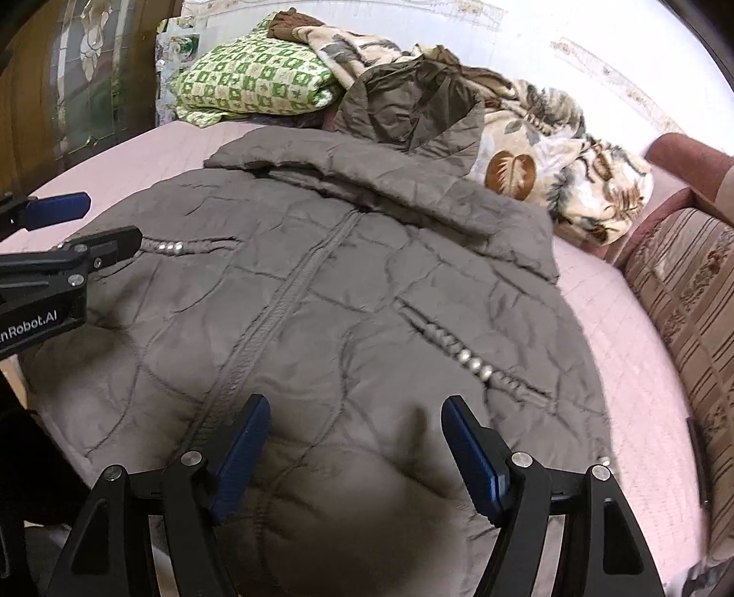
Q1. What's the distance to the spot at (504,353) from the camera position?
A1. 19.6 centimetres

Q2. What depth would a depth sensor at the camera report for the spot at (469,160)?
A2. 50.5 centimetres

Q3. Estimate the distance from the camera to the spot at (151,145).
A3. 49.8 centimetres

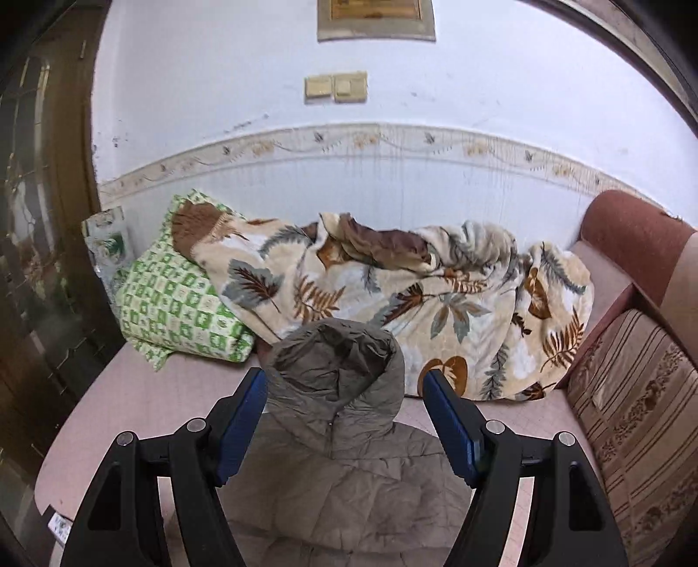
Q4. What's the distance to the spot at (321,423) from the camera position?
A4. 51.3 centimetres

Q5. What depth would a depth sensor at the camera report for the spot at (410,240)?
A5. 60.5 centimetres

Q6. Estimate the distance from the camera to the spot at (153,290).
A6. 58.6 centimetres

